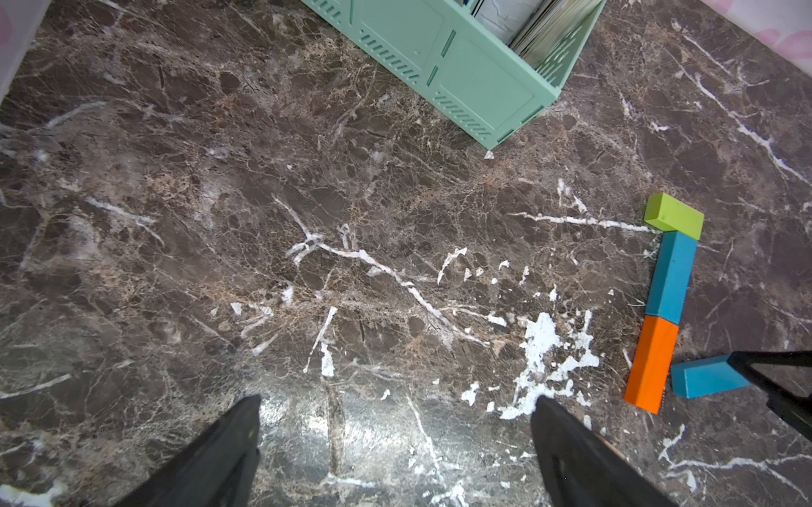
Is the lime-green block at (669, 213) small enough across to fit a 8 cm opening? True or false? True
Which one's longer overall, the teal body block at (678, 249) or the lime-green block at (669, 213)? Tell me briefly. The teal body block.
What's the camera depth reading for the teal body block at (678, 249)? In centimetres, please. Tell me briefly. Close to 30.3 cm.
